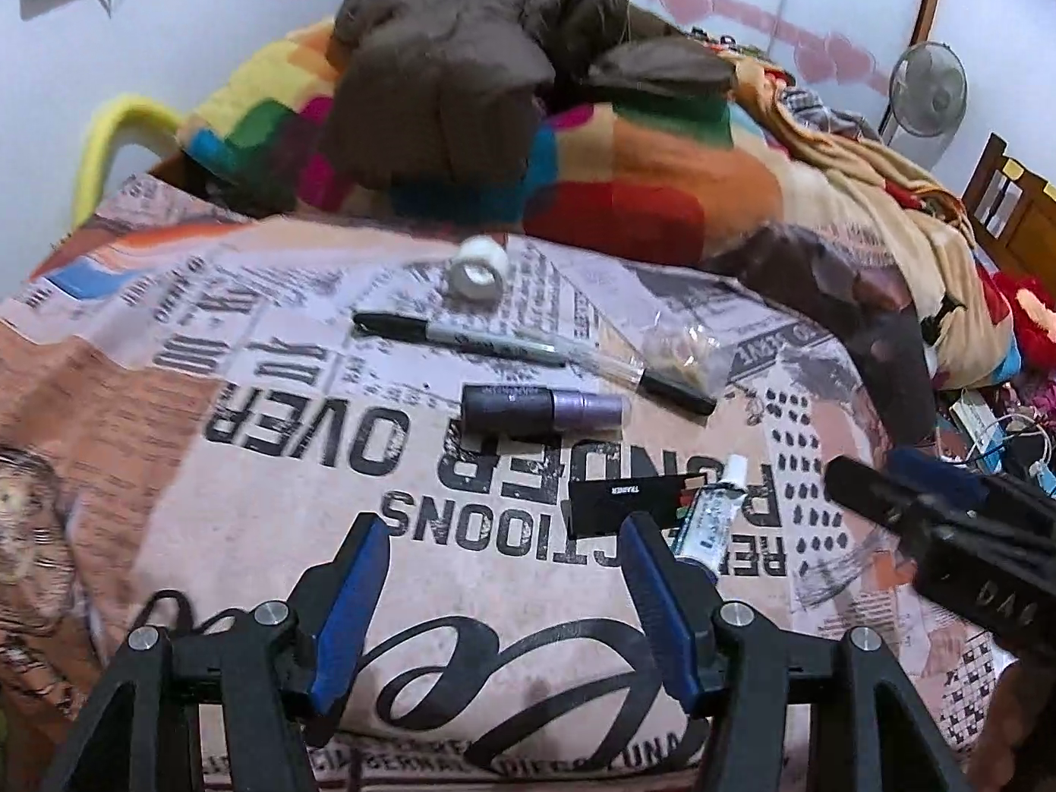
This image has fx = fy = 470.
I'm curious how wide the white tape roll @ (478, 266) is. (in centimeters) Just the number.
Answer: 3.7
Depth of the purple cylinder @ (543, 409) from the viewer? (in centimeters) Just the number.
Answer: 22.5
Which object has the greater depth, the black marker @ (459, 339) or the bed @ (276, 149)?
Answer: bed
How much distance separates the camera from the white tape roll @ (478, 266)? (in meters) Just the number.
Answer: 0.279
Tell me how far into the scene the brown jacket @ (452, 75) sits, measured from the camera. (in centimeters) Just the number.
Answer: 27.8
